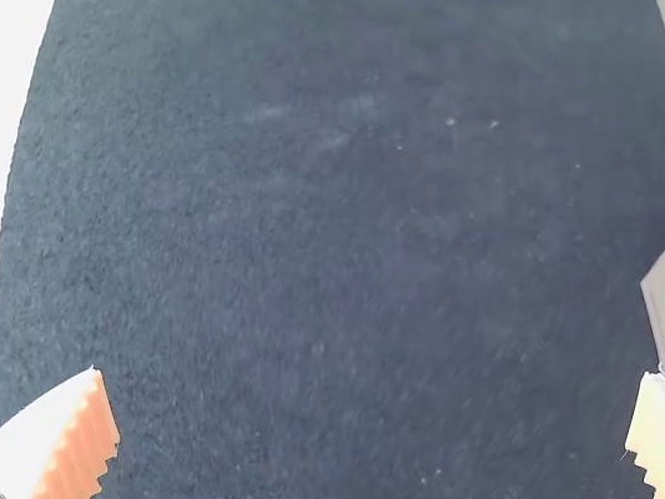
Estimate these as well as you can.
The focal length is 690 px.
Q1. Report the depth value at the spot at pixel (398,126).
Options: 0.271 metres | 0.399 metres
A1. 0.399 metres

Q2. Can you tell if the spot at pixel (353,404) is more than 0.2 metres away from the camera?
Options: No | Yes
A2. Yes

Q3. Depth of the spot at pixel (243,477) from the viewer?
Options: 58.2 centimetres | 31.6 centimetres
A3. 31.6 centimetres

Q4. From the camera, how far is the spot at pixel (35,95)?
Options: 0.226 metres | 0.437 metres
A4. 0.437 metres

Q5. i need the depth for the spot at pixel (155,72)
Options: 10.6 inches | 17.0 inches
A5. 17.0 inches

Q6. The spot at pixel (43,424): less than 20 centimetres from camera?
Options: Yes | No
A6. Yes

